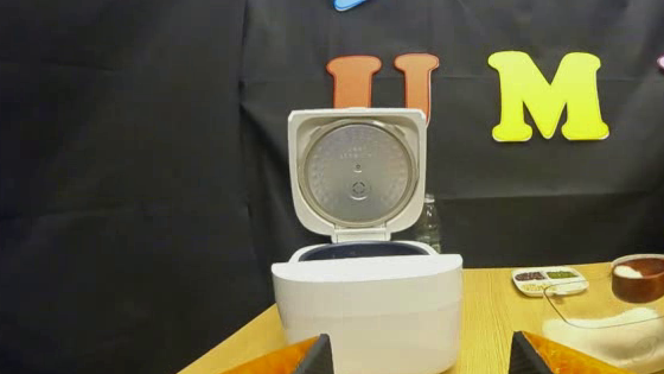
1. Estimate depth: point (594, 58). (in cm)
81.7 cm
2. Depth to point (477, 51), please. (in cm)
94.8 cm
3. How far from the camera would you say point (195, 309) is, in cm?
94.1 cm
4. Identify whichever of point (523, 68) and point (510, 334) lies farther from the camera.
Point (523, 68)
5. Given point (487, 152) and point (375, 317), return the one closer to the camera.
Point (375, 317)
